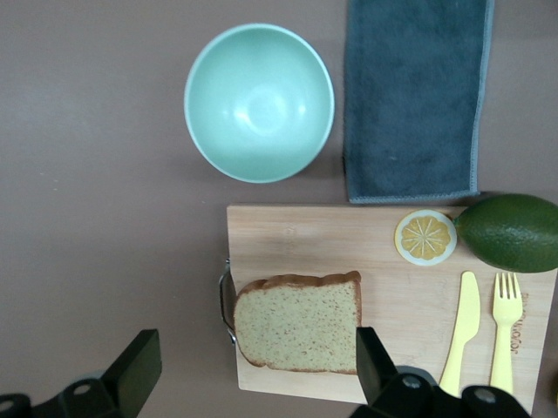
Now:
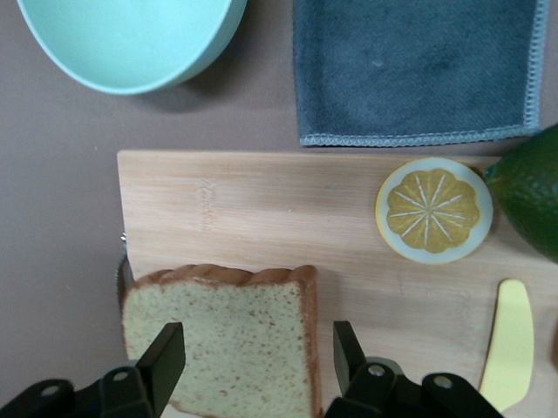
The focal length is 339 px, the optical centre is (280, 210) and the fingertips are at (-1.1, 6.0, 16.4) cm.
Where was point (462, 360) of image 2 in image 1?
[444, 317]
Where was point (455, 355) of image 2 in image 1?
[440, 315]
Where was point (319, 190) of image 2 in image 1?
[361, 227]
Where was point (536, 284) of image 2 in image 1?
[480, 272]
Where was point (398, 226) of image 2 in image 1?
[407, 246]
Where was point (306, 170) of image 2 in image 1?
[354, 216]
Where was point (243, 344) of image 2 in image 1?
[318, 321]
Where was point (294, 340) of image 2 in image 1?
[350, 315]
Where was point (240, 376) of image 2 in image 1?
[315, 341]
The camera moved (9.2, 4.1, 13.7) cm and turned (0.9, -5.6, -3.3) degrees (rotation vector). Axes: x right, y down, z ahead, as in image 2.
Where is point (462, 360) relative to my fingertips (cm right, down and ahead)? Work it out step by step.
Match in image 1: (444, 317)
Lens distortion: small
Without the rotation = (444, 317) rotated by (-0.9, 5.6, 3.3) degrees = (481, 340)
Shift in y = 340 - 360 = -20 px
Pixels from centre = 340 - 210 = 130 px
Depth = (focal length * move down - pixels from centre * move ahead) / shift = (339 * 4.1 - 130 * 13.7) / (-20) = (1389.9 - 1781) / (-20) = -391.1 / (-20) = 19.6 cm
Right of the camera ~ 10.7 cm
Down from the camera ~ 8.8 cm
From the fingertips = (right, down, depth) - fingertips = (10.7, 8.8, 19.6) - (-1.1, 6.0, 16.4) = (11.8, 2.8, 3.2) cm
Is that point where the fingertips would close? no
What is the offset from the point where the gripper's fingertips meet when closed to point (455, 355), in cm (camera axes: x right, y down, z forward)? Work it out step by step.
Match in image 1: (440, 315)
Lens distortion: small
Without the rotation = (440, 315) rotated by (-0.9, 5.6, 3.3) degrees = (477, 337)
Shift in x = 477 - 455 = 22 px
Pixels from centre = 477 - 280 = 197 px
Depth = (focal length * move right - pixels from centre * move ahead) / shift = (339 * 9.2 - 197 * 13.7) / 22 = (3118.8 - 2698.9) / 22 = 419.9 / 22 = 19.1 cm
Right of the camera ~ 10.0 cm
Down from the camera ~ 8.3 cm
From the fingertips = (right, down, depth) - fingertips = (10.0, 8.3, 19.1) - (-1.1, 6.0, 16.4) = (11.1, 2.3, 2.7) cm
Is that point where the fingertips would close? no
